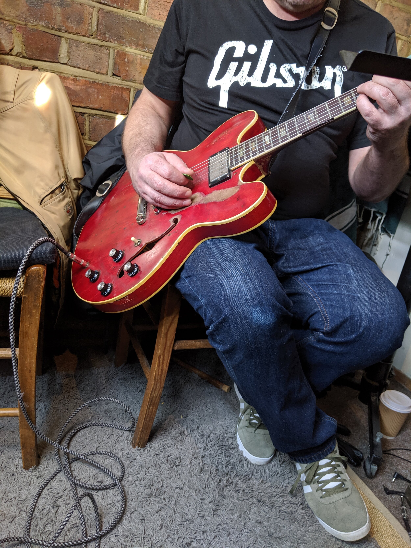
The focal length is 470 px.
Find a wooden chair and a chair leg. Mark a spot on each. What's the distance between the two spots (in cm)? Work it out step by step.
Wooden chair: at (158, 357), depth ≈ 102.7 cm
Chair leg: at (30, 358), depth ≈ 94.0 cm
Gap across the image ≈ 24.8 cm
Depth gap = 102.7 - 94.0 = 8.7 cm
Distance = sqrt(gap across the image^2 + depth gap^2) = sqrt(24.8^2 + 8.7^2) = 26.3 cm
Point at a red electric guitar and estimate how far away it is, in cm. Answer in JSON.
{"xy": [213, 210], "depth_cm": 90.0}
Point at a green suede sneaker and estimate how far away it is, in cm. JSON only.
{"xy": [333, 497], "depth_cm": 95.3}
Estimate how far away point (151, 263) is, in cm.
89.7
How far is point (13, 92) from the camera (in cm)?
119.1
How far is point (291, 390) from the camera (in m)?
0.91
